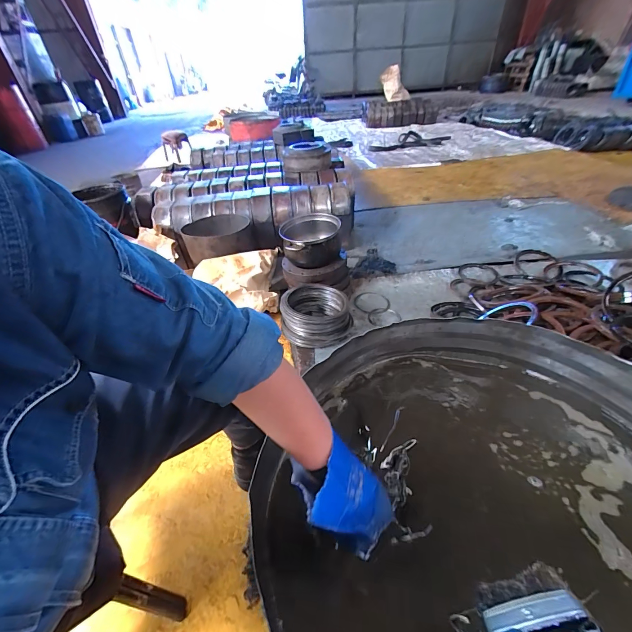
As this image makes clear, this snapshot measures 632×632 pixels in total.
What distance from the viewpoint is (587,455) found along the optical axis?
46.8cm

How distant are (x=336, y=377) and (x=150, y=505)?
0.556m

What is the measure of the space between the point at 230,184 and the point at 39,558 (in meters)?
2.023

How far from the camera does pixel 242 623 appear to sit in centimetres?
58.1

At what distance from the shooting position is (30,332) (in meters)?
0.198

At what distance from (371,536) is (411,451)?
0.155 m

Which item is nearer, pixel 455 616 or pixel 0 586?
pixel 0 586

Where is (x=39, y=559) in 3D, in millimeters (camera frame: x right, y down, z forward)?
(-179, 158, 208)

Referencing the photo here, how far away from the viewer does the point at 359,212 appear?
2.250 meters

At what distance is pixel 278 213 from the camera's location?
65.57 inches

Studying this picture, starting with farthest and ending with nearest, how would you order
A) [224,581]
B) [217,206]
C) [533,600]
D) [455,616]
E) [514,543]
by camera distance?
[217,206] → [224,581] → [514,543] → [455,616] → [533,600]

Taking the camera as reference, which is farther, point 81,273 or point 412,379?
point 412,379

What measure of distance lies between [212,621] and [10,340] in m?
0.673

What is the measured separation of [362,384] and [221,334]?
0.367 metres

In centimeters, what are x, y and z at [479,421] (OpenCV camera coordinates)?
(26.5, 17.1, 52.3)

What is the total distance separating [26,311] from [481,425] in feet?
1.879

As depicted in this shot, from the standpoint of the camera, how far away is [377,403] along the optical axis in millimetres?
572

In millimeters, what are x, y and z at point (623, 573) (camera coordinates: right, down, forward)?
(347, 291, 363)

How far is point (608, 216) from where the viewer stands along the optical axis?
6.805 feet

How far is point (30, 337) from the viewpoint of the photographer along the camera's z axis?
20.0cm

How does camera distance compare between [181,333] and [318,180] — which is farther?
[318,180]

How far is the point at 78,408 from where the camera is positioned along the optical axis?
265 millimetres

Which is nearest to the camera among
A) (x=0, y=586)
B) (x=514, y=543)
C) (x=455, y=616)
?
(x=0, y=586)
